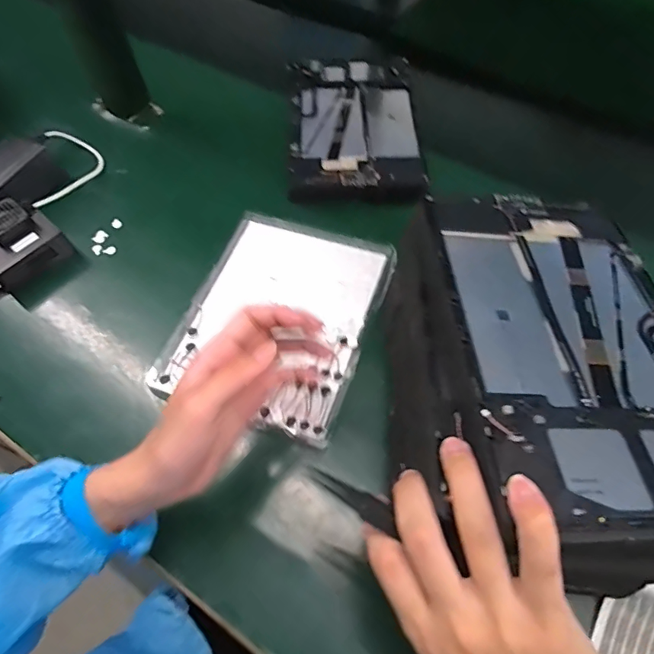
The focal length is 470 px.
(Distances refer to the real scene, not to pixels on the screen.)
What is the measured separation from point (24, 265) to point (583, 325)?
49.3cm

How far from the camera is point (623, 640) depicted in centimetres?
30.9

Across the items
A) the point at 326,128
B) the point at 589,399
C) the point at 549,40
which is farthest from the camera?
the point at 549,40

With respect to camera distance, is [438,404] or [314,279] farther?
[314,279]

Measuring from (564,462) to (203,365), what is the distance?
0.205 meters

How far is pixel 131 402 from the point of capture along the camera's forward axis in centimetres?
41.5

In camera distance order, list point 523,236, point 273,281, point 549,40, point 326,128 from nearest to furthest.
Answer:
point 523,236
point 273,281
point 326,128
point 549,40

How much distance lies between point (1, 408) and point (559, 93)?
0.796 m

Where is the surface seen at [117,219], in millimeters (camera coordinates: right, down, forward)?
(-231, -118, 517)

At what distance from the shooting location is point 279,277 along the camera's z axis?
1.508 ft

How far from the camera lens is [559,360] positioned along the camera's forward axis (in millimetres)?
269

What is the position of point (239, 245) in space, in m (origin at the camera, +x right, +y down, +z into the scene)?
(-0.090, -0.083, 0.480)

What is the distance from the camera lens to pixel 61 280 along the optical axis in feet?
1.632

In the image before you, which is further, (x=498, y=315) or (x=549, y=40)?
(x=549, y=40)

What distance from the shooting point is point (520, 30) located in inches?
26.66

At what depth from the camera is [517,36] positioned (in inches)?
26.79

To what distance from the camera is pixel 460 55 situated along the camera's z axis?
0.717 m

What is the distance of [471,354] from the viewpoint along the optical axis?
0.261m

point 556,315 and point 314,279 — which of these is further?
point 314,279

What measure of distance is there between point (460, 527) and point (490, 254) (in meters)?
0.178

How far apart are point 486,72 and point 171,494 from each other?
2.390ft

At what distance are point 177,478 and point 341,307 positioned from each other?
8.59 inches

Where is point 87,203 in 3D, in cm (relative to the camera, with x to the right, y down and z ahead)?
(-26.4, -13.6, 51.5)
